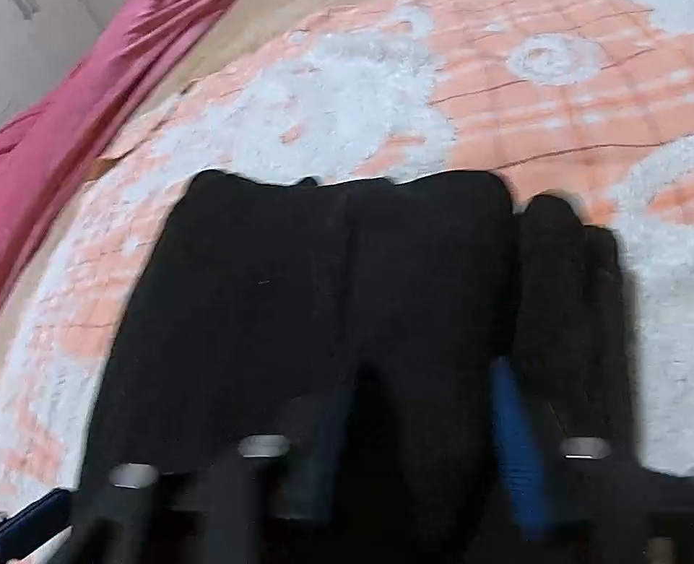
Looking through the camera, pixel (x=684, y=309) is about 120 millimeters away.
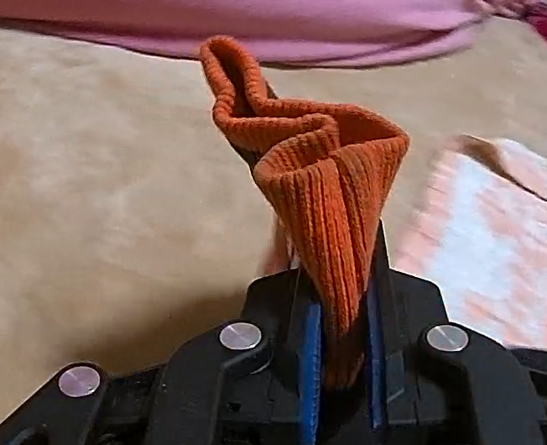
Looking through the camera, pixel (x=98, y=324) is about 208 millimeters away.
